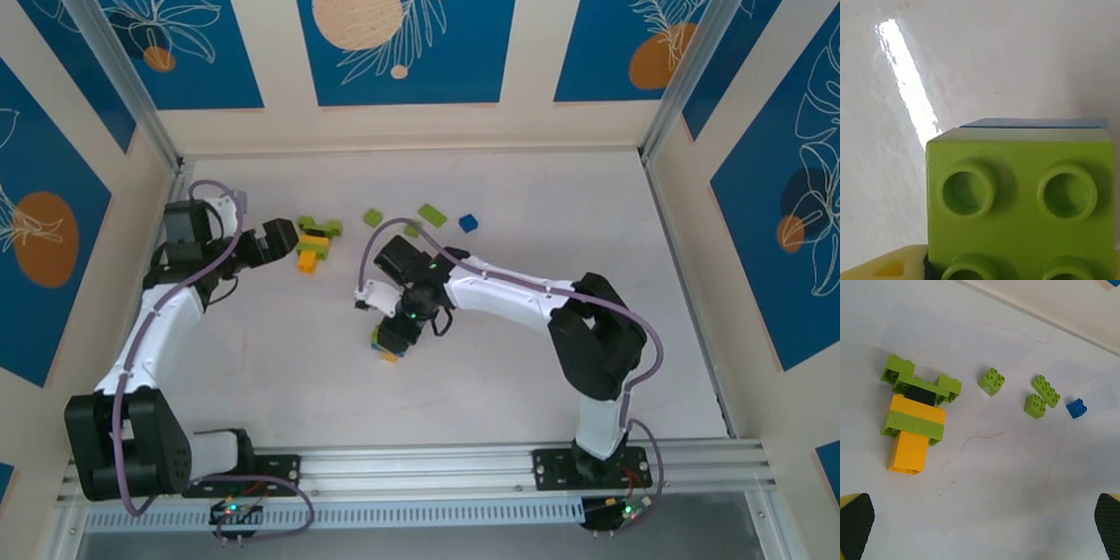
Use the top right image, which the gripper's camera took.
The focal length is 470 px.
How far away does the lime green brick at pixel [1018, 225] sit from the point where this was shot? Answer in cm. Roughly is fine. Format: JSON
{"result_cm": 8}
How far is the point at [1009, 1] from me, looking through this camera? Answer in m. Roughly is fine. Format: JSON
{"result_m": 0.15}
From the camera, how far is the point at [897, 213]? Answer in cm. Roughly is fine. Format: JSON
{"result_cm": 18}
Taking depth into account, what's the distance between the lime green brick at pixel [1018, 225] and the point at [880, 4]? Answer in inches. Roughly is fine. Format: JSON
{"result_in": 5}
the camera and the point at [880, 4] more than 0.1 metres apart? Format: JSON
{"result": true}
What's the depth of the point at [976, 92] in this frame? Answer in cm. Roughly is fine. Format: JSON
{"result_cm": 16}
